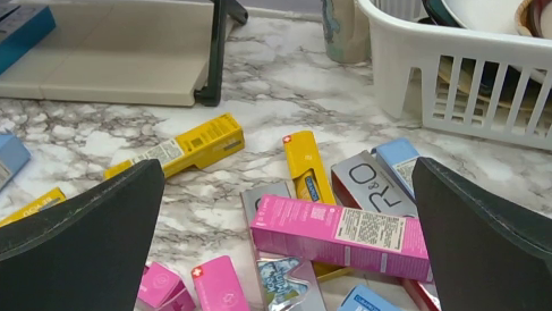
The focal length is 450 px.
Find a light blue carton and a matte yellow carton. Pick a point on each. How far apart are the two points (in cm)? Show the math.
Light blue carton: at (3, 156), depth ~ 52.1 cm
Matte yellow carton: at (213, 141), depth ~ 51.7 cm
Difference in the image plane ~ 25.1 cm
Depth difference = 52.1 - 51.7 = 0.4 cm
Distance = sqrt(difference in the image plane**2 + depth difference**2) = sqrt(25.1**2 + 0.4**2) = 25.1 cm
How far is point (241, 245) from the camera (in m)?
0.450
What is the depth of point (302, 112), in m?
0.598
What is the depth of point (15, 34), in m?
0.681
